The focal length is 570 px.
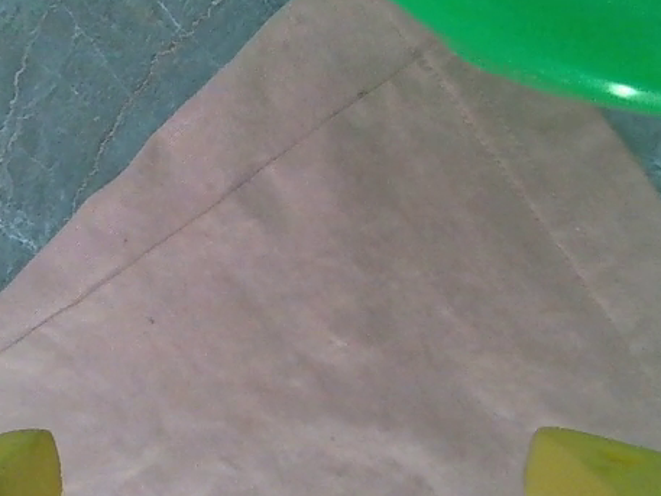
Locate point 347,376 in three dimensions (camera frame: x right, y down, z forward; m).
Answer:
(0.005, 0.039, 0.173)

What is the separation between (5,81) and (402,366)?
0.15 m

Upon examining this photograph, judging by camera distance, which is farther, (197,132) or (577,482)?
(197,132)

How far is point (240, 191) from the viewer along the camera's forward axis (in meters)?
0.16

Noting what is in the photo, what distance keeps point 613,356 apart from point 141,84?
5.97 inches

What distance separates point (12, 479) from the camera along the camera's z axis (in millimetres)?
77

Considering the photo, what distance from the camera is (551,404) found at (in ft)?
0.53

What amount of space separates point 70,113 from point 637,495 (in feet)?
0.55

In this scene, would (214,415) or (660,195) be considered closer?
(660,195)

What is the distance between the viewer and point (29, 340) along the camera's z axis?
0.20 meters

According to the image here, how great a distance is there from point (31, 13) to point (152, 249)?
0.261 feet

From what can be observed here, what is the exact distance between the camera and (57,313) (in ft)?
0.62

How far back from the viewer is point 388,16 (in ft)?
0.47

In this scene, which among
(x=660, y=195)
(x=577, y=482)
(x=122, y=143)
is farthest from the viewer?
(x=122, y=143)

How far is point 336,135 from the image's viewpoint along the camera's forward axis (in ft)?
0.51

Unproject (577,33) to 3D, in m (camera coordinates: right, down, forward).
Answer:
(0.023, -0.020, 0.054)

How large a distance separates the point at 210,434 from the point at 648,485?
0.14 metres

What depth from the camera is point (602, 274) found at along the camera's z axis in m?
0.15

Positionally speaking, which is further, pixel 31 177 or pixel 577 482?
pixel 31 177

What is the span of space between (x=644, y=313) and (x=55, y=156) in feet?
0.58

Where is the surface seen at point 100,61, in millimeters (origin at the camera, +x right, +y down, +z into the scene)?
(-68, -55, 162)

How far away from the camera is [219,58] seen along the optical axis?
0.15 meters

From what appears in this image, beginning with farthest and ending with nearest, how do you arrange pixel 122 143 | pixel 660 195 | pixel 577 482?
pixel 122 143 > pixel 660 195 > pixel 577 482
